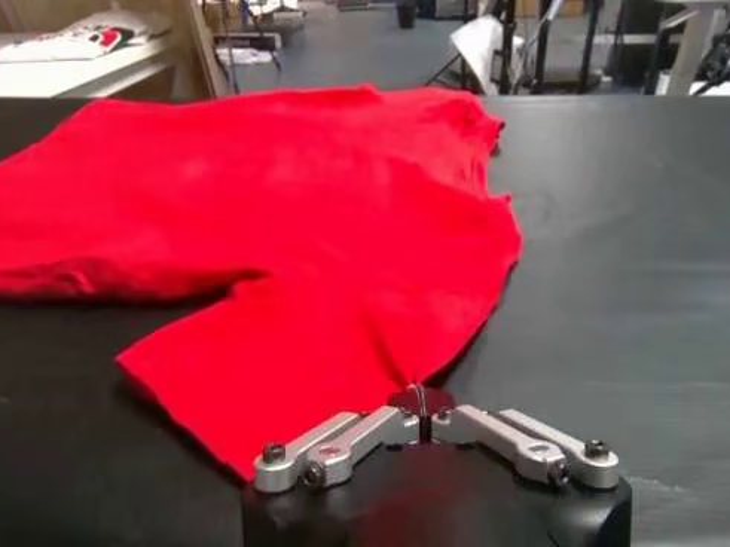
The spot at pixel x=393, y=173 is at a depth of forty-three centimetres.
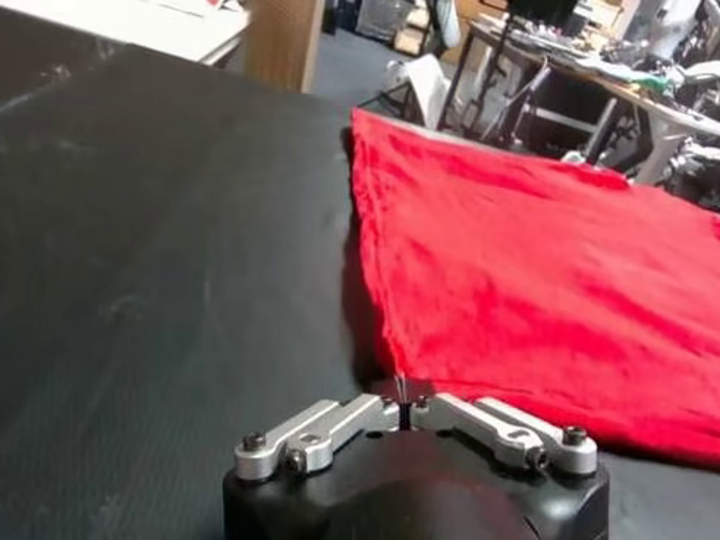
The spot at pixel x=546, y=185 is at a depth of fifty centimetres.
